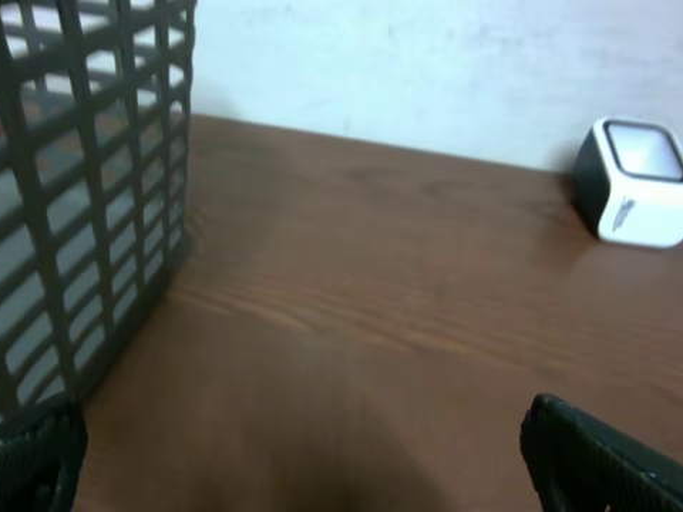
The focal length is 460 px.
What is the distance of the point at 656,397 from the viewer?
0.333m

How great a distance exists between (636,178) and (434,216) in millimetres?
188

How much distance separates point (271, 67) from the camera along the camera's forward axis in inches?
22.67

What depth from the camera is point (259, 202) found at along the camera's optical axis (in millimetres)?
460

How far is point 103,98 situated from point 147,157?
0.062 metres

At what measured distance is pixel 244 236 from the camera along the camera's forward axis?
410 mm

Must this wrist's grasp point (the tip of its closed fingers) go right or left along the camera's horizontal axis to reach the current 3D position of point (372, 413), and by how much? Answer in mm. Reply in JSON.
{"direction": "right", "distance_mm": 28}

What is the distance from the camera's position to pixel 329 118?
0.605 metres

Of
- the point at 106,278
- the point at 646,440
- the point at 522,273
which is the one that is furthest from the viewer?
the point at 522,273

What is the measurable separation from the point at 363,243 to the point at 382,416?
17.7 centimetres

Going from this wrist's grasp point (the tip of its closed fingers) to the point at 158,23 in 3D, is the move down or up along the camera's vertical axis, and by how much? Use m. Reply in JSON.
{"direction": "up", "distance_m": 0.140}

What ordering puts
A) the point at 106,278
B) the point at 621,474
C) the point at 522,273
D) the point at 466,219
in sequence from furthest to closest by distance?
the point at 466,219 > the point at 522,273 > the point at 106,278 > the point at 621,474

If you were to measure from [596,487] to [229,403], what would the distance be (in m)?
0.234

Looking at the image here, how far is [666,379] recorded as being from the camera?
0.347 metres

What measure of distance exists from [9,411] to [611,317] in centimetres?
41.5

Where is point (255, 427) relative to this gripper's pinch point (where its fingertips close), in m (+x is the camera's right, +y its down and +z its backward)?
(-0.041, 0.067, -0.173)

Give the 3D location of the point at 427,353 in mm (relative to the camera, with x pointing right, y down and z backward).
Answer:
(60, 69, -334)

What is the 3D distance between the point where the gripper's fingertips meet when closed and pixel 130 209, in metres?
0.180

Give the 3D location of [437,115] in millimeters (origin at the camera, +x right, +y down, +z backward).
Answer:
(118, -174, -585)

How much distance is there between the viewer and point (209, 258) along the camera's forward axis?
38.2cm

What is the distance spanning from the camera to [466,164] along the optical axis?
23.32 inches

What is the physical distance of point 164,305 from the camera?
1.087 ft

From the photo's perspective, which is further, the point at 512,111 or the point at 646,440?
the point at 512,111

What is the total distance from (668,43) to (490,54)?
0.177m

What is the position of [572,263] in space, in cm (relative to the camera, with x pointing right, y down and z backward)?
(21.3, 0.7, -44.8)

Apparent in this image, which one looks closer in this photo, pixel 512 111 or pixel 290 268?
pixel 290 268
